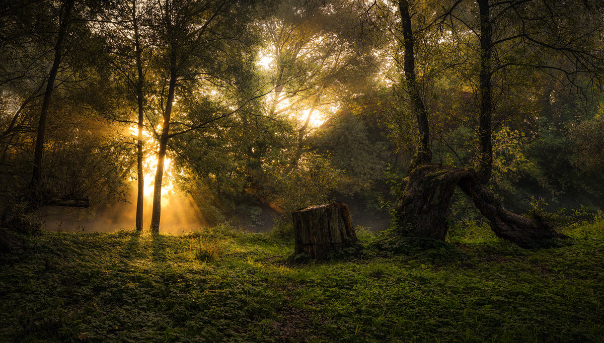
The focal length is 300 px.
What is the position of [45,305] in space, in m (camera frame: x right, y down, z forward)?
(-3.03, 1.58, 3.59)

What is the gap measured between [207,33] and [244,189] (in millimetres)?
13058

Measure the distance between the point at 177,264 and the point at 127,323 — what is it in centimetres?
287

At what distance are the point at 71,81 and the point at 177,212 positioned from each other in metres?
16.1

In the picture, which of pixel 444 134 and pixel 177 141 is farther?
pixel 177 141

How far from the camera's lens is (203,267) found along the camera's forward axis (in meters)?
6.05

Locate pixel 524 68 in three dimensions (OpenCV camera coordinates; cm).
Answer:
(599, -278, 821)

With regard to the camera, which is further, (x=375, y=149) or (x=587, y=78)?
(x=375, y=149)

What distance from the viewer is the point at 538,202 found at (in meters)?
8.41

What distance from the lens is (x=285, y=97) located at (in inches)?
929

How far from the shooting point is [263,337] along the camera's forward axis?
141 inches

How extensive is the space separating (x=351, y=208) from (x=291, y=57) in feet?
45.1

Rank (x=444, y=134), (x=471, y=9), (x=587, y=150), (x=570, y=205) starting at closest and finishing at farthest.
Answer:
(x=471, y=9) < (x=444, y=134) < (x=587, y=150) < (x=570, y=205)

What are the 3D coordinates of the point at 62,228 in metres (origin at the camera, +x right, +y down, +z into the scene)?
(-16.62, 3.96, 21.09)

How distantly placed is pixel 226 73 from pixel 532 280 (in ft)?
41.2

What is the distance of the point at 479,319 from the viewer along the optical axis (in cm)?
385

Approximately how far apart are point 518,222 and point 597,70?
152 inches

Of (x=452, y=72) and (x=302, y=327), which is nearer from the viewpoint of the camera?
(x=302, y=327)

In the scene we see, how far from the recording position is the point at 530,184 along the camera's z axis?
912 inches

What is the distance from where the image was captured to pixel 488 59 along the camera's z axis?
816 centimetres

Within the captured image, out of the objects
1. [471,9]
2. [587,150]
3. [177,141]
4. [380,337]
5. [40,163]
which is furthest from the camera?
[587,150]

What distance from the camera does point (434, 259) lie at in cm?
659

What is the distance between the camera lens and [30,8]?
5.72m
